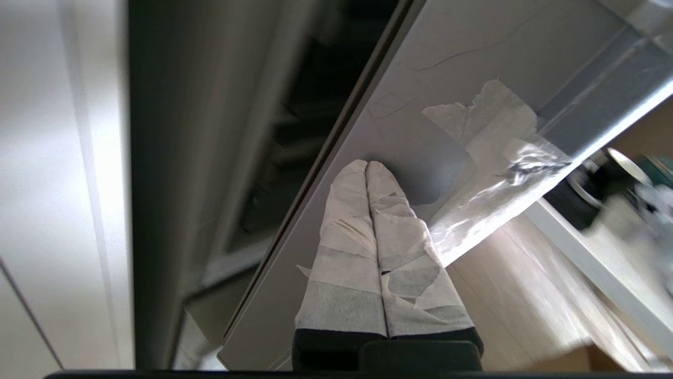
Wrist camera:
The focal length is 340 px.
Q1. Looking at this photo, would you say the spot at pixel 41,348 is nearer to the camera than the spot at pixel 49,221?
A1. No

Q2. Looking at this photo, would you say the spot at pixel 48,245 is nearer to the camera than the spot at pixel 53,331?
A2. Yes

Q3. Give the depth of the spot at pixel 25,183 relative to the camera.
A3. 196 millimetres

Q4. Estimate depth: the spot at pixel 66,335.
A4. 336 millimetres

